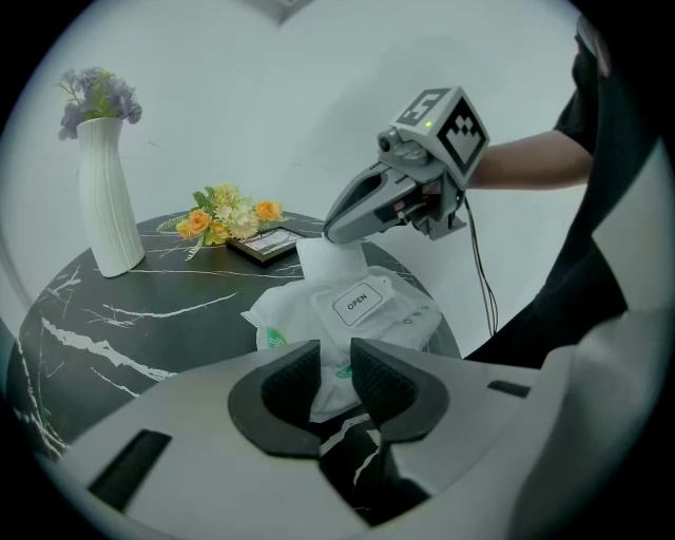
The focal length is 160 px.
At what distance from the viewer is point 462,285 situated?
1.340ft

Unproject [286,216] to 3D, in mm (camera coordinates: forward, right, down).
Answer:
(494, -162, -163)

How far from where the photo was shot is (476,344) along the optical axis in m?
0.43

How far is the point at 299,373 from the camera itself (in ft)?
0.26

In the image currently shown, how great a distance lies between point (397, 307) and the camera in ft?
0.48

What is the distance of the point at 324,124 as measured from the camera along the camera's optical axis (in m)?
0.41

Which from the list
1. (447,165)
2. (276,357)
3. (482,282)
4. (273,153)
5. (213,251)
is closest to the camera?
(276,357)

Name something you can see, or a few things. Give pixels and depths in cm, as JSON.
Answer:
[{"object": "sheet", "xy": [329, 262], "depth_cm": 17.1}]

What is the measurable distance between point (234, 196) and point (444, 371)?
0.35 meters

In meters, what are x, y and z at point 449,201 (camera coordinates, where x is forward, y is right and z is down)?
(0.128, 0.109, -0.062)

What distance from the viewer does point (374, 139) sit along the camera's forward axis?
37.3cm

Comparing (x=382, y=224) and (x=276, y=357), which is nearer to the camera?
(x=276, y=357)

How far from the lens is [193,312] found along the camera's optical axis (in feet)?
0.45

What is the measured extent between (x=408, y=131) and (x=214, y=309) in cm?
27.0

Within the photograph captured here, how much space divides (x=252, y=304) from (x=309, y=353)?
0.376 ft

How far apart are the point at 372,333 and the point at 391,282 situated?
74 millimetres

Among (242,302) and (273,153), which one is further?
(273,153)

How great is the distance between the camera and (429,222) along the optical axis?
0.17m
